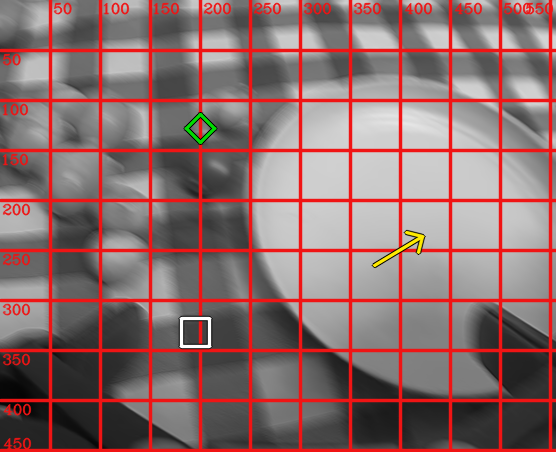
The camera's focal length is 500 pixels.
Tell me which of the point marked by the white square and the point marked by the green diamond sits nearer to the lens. The point marked by the white square sits closer.
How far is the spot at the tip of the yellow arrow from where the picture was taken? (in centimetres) Estimated at 27.0 cm.
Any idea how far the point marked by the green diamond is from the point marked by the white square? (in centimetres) I'd say 13.3 cm.
